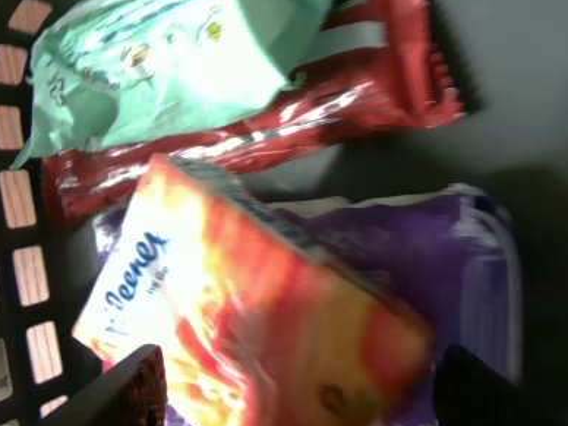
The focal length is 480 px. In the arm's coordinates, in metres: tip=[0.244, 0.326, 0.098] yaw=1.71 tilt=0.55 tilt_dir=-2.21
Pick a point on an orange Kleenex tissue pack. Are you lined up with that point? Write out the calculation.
Orange Kleenex tissue pack: at (297, 350)
Spot straight below the gripper: (294, 370)
Gap right in the image ≈ 0.001 m
Gap up in the image ≈ 0.004 m
Image right, in the arm's axes = (cos(yaw), sin(yaw)) = (cos(1.71), sin(1.71)) = (-0.139, 0.990)
Image up, in the arm's axes = (-sin(yaw), cos(yaw)) = (-0.990, -0.139)
Move = gap right · image right + gap up · image up = 0.001 · (-0.139, 0.990) + 0.004 · (-0.990, -0.139) = (-0.004, 0.000) m
New position = tip + move = (0.244, 0.326) + (-0.004, 0.000) = (0.240, 0.326) m
Length of the move = √((-0.004)² + 0.000²) = 0.004 m
Lined up (within 0.02 m)? 0.004 < 0.02, so yes
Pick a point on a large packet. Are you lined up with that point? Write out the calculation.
Large packet: at (375, 78)
Spot straight below the gripper: (294, 370)
Gap right in the image ≈ 0.000 m
Gap up in the image ≈ 0.069 m
Image right, in the arm's axes = (cos(yaw), sin(yaw)) = (cos(1.71), sin(1.71)) = (-0.139, 0.990)
Image up, in the arm's axes = (-sin(yaw), cos(yaw)) = (-0.990, -0.139)
Move = gap right · image right + gap up · image up = 0.000 · (-0.139, 0.990) + 0.069 · (-0.990, -0.139) = (-0.068, -0.010) m
New position = tip + move = (0.244, 0.326) + (-0.068, -0.010) = (0.176, 0.316) m
Length of the move = √((-0.068)² + (-0.010)²) = 0.069 m
Lined up (within 0.02 m)? 0.069 ≥ 0.02, so no
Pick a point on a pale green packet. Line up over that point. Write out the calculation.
Pale green packet: at (167, 57)
Spot straight below the gripper: (294, 370)
Gap right in the image ≈ -0.059 m
Gap up in the image ≈ 0.074 m
Image right, in the arm's axes = (cos(yaw), sin(yaw)) = (cos(1.71), sin(1.71)) = (-0.139, 0.990)
Image up, in the arm's axes = (-sin(yaw), cos(yaw)) = (-0.990, -0.139)
Move = gap right · image right + gap up · image up = -0.059 · (-0.139, 0.990) + 0.074 · (-0.990, -0.139) = (-0.065, -0.069) m
New position = tip + move = (0.244, 0.326) + (-0.065, -0.069) = (0.179, 0.257) m
Length of the move = √((-0.065)² + (-0.069)²) = 0.095 m
Lined up to begin with (within 0.02 m)? 0.095 ≥ 0.02, so no
